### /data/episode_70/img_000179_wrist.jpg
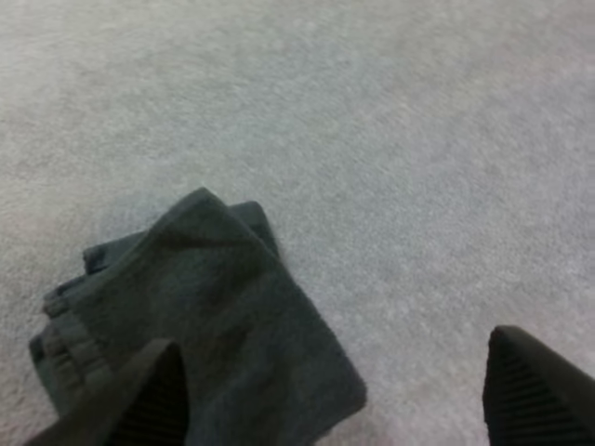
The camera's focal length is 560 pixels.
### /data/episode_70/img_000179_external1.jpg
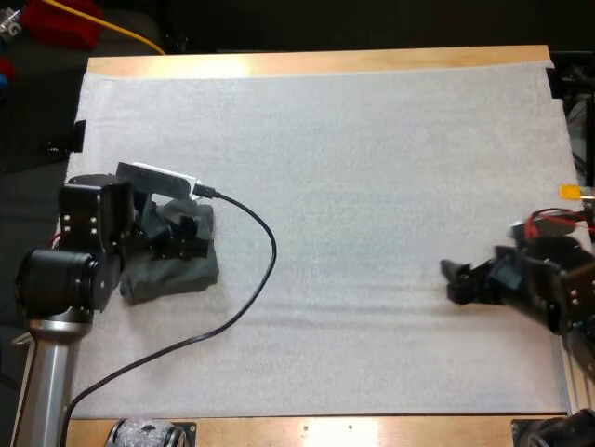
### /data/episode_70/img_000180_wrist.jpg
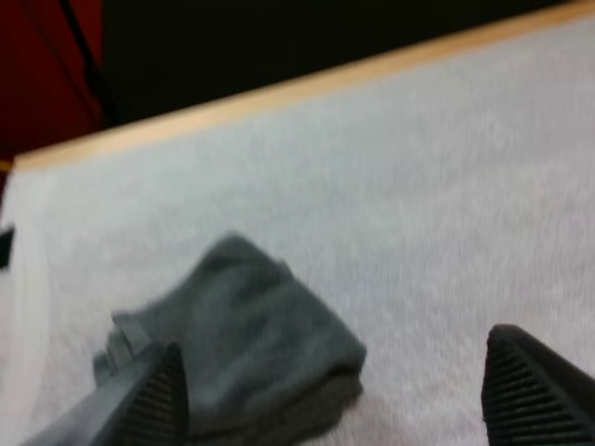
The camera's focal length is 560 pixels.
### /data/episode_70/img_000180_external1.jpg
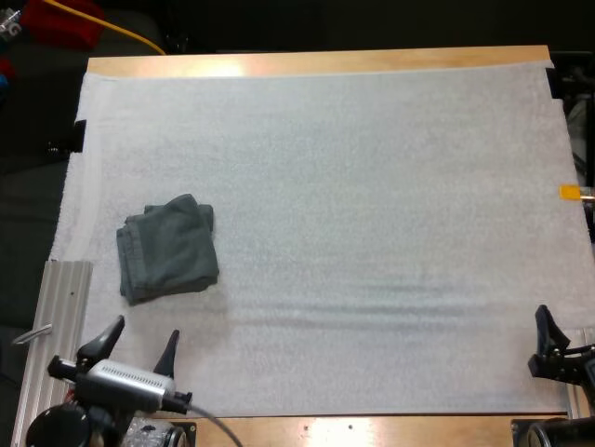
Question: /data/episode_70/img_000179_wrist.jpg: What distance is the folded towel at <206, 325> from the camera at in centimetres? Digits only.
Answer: 31.9

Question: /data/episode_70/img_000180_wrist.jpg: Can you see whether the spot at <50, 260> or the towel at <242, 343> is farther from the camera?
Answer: spot at <50, 260>

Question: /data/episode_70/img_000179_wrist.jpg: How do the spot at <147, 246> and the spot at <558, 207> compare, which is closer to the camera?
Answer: spot at <147, 246>

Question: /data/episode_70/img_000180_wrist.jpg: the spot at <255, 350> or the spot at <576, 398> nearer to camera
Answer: spot at <576, 398>

